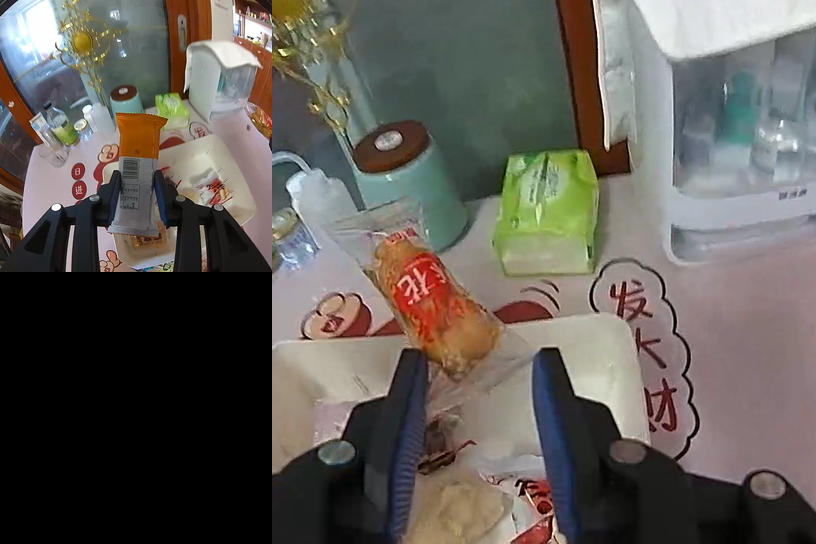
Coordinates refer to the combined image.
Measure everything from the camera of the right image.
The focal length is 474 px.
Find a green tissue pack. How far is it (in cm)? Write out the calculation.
Position in the image: (547, 213)
Edge pixels: (498, 213), (599, 213)
Size in pixels = 599 − 498 = 101 px
Physical size ≈ 10.5 cm
Depth = focal length × physical size / size in pixels = 474 × 10.5 / 101 = 49.3 cm
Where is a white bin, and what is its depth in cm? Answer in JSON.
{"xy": [323, 365], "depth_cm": 41.0}
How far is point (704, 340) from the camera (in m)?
0.395
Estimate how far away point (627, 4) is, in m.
0.350
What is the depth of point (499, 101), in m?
0.569
